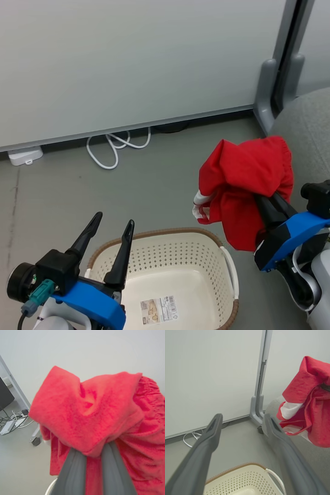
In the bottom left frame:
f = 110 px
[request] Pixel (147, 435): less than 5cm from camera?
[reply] no
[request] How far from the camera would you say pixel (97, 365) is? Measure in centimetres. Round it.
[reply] Close to 60cm.
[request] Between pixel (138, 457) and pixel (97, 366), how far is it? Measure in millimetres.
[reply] Best guess: 589mm.
